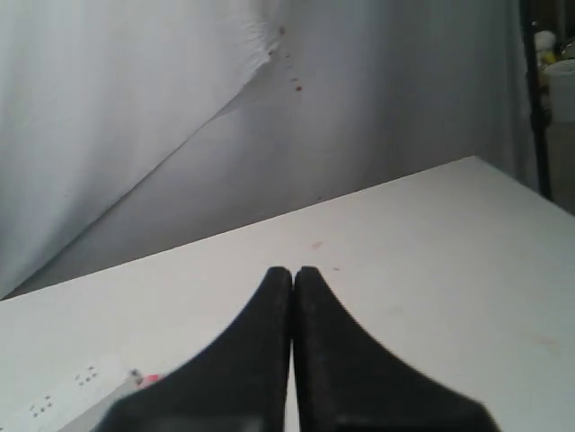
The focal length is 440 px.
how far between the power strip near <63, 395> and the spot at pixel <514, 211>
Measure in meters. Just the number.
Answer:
0.517
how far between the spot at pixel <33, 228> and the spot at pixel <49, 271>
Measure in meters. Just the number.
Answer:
0.104
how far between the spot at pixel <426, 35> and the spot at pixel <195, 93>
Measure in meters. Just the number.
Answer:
0.378
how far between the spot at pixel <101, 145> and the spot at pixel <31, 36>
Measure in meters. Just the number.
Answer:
0.193
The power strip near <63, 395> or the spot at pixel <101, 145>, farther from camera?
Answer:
spot at pixel <101, 145>
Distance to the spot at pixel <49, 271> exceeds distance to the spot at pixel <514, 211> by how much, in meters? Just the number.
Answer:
0.367
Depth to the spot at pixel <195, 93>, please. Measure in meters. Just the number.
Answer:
0.735
